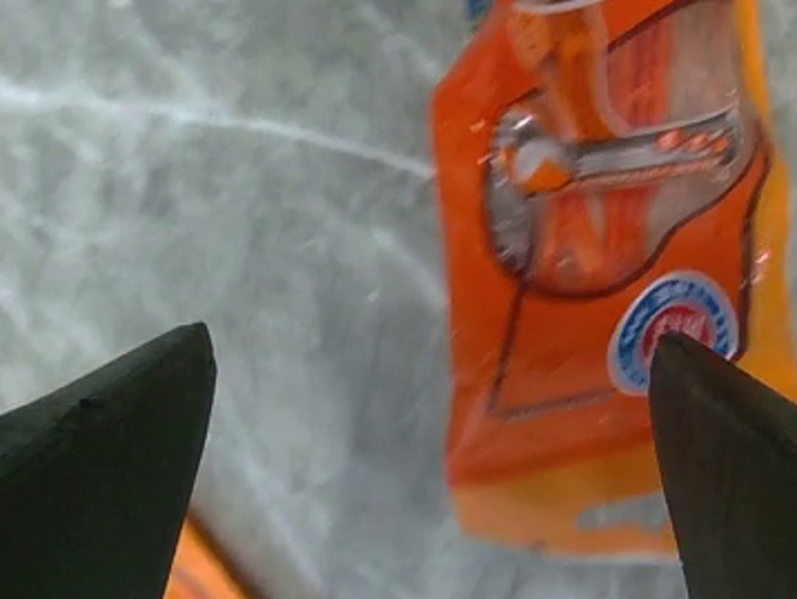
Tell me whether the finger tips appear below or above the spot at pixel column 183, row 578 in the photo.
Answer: Above
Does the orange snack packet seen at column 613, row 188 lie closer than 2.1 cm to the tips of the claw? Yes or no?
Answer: No
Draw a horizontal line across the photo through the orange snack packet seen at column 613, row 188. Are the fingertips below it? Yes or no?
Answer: Yes
